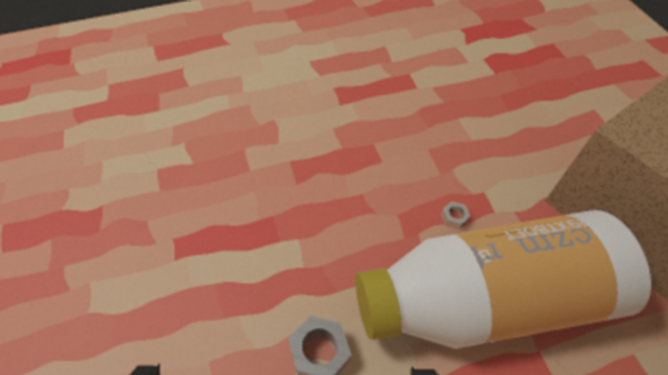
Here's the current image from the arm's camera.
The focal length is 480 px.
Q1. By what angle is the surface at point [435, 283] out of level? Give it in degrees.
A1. 28 degrees

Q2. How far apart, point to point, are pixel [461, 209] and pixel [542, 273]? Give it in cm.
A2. 7.2 centimetres

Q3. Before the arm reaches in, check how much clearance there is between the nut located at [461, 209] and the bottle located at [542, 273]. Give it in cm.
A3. 2.0 centimetres

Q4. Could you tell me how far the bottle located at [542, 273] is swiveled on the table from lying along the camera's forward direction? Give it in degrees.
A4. 74 degrees

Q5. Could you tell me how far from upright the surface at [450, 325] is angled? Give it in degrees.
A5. 28 degrees

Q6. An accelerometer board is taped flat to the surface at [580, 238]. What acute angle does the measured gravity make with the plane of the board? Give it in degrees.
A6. 80 degrees

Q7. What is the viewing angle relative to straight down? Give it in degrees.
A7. 34 degrees

